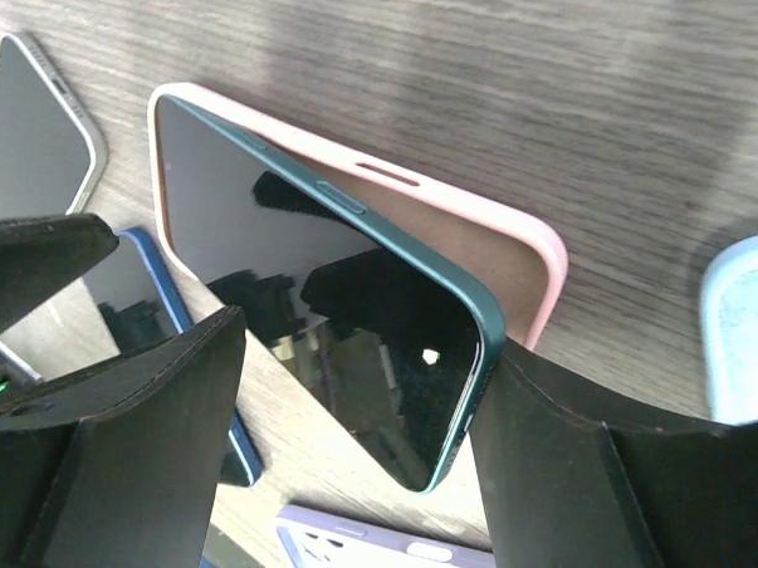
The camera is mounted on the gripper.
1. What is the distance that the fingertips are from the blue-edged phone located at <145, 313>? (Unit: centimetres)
about 14.5 centimetres
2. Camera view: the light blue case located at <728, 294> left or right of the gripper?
right
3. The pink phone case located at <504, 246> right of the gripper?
yes
